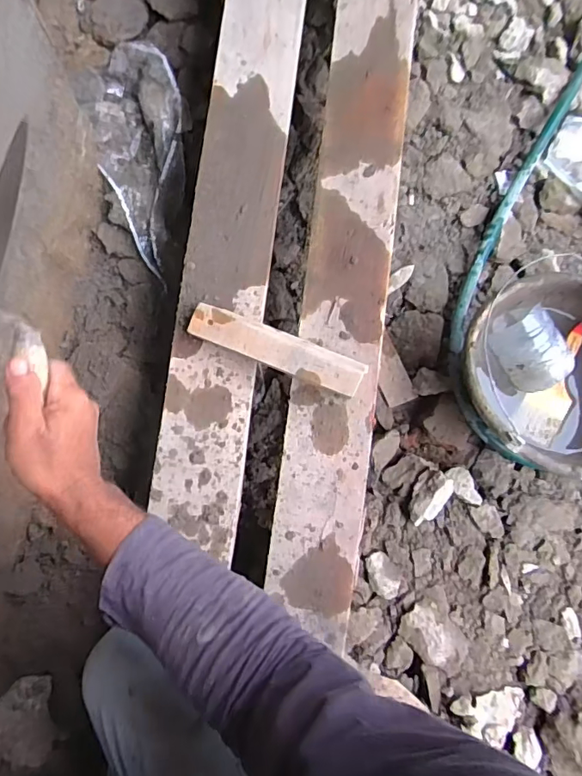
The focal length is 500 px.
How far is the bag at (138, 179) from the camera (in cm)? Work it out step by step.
Edge pixels: (113, 50), (178, 275)
Real span ≈ 39.1 cm
Apparent span = √((178 - 113)² + (275 - 50)²) = 234 px
Distance = focal length × real span / apparent span = 500 × 39.1 / 234 = 83.5 cm
